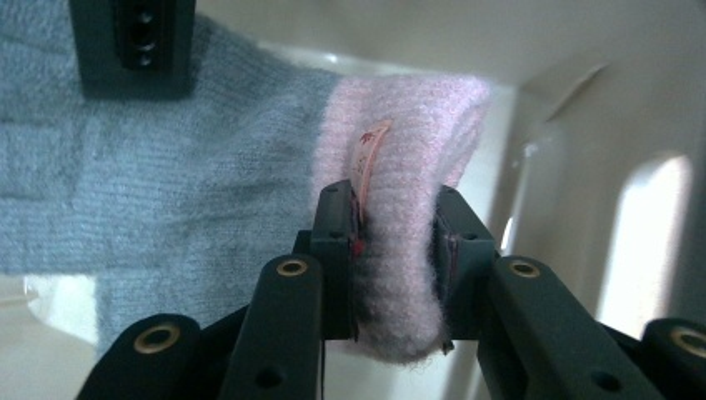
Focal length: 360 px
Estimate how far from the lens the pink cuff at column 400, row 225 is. It's 81 mm away.
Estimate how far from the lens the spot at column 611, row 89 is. It's 126 mm away.
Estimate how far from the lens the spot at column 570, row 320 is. It's 57 mm away.
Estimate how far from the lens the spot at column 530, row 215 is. It's 153 mm away.
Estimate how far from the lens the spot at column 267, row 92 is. It's 114 mm away.
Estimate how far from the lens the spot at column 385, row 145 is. It's 92 mm away.
